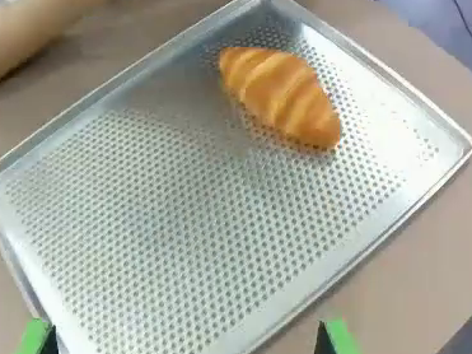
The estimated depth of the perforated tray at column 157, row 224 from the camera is 0.402 m.
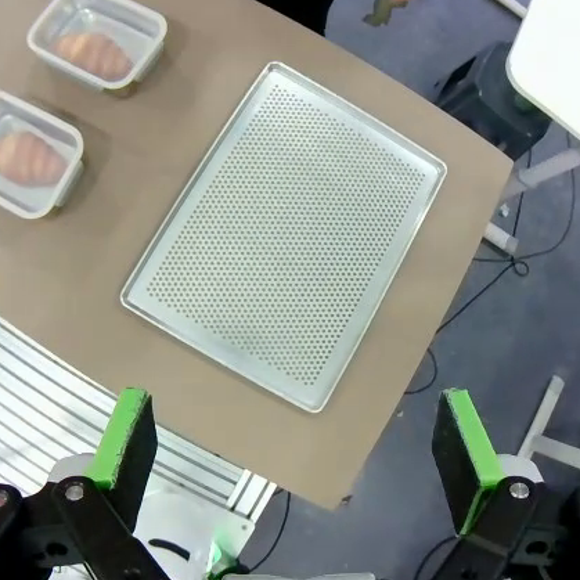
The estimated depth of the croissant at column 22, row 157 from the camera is 0.595 m.
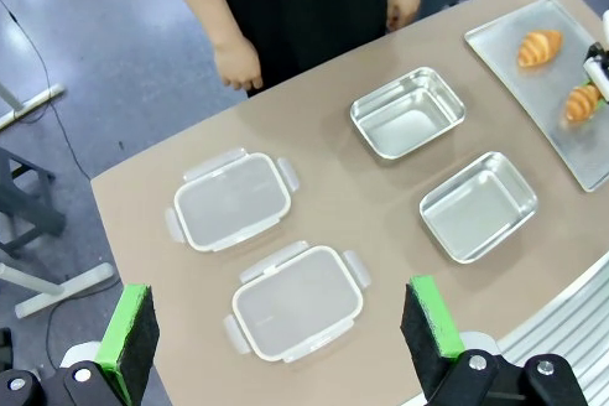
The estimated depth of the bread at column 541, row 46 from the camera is 0.783 m.
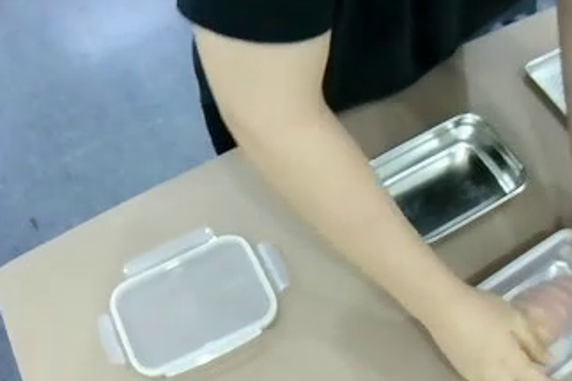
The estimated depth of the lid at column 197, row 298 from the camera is 0.761 m.
